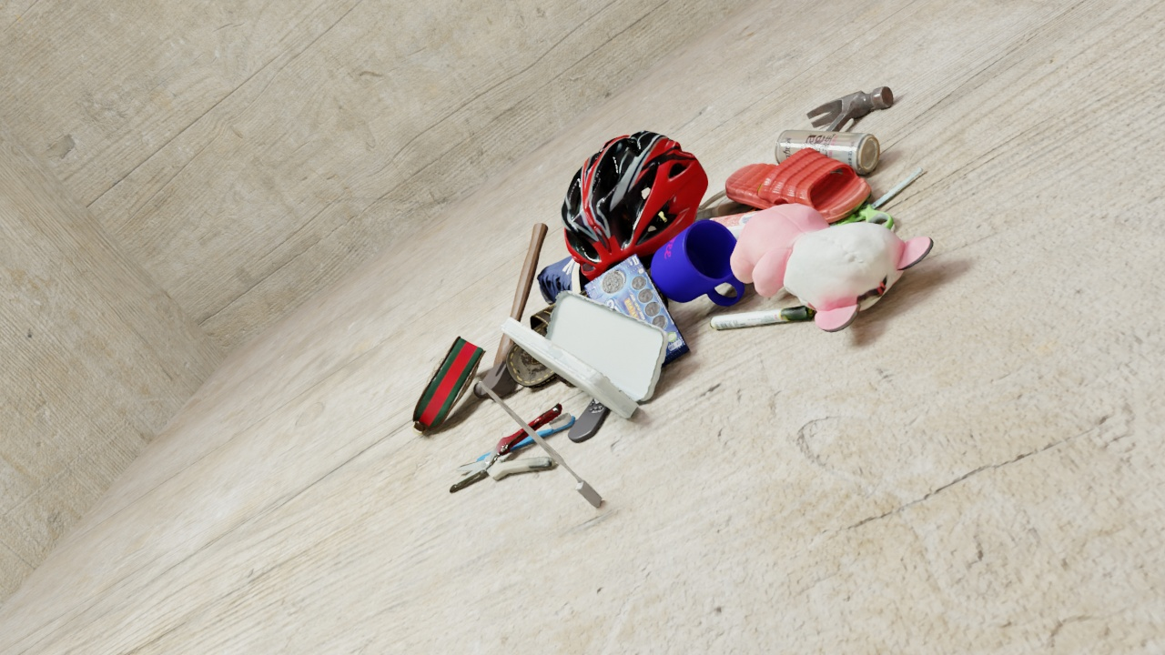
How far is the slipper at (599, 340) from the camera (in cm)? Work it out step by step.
Edge pixels: (547, 321), (662, 369)
Actual size across the line of sight ≈ 16.9 cm
Apparent size = √((662 − 547)² + (369 − 321)²) = 125 px
Focal length ≈ 840 px
Depth = focal length × actual size ÷ apparent size = 840 × 16.9 ÷ 125 = 113.6 cm
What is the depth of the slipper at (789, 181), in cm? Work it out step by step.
Edge pixels: (738, 169), (869, 195)
Actual size across the line of sight ≈ 17.8 cm
Apparent size = √((869 − 738)² + (195 − 169)²) = 134 px
Depth = focal length × actual size ÷ apparent size = 840 × 17.8 ÷ 134 = 111.6 cm
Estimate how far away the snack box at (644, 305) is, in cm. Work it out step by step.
Edge pixels: (609, 269), (667, 363)
Actual size across the line of sight ≈ 13.8 cm
Apparent size = √((667 − 609)² + (363 − 269)²) = 110 px
Depth = focal length × actual size ÷ apparent size = 840 × 13.8 ÷ 110 = 105.4 cm
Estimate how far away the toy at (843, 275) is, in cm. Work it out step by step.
Edge pixels: (737, 237), (898, 279)
Actual size across the line of sight ≈ 17.6 cm
Apparent size = √((898 − 737)² + (279 − 237)²) = 166 px
Depth = focal length × actual size ÷ apparent size = 840 × 17.6 ÷ 166 = 89.1 cm
